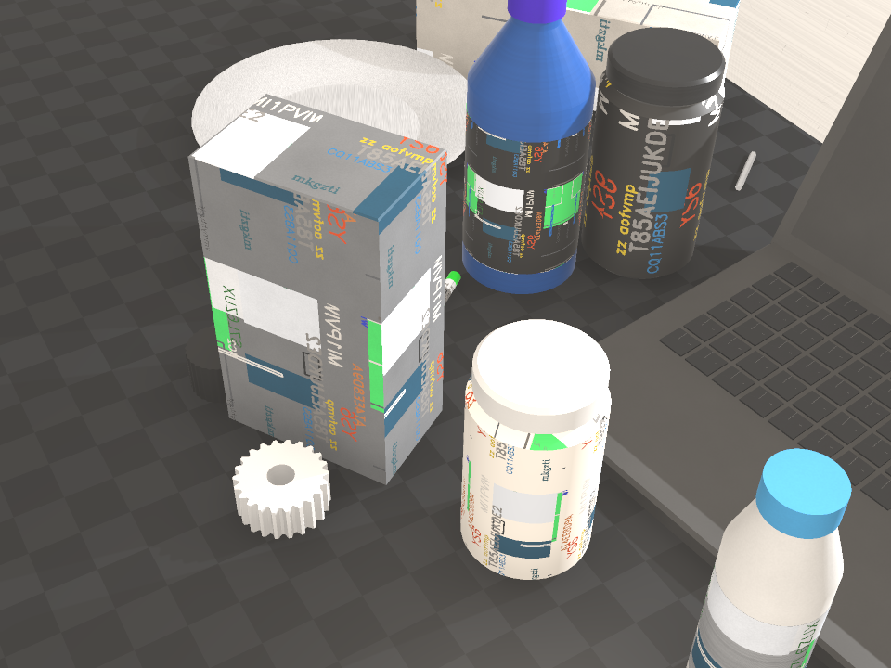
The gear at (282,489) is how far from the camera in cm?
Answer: 55.3 cm.
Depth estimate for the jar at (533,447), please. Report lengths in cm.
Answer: 47.6 cm.
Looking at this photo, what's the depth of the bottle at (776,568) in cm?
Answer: 41.7 cm.
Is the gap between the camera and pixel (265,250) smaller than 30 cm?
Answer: No.
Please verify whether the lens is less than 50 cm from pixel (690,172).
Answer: No.
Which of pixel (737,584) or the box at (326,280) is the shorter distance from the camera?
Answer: Pixel (737,584).
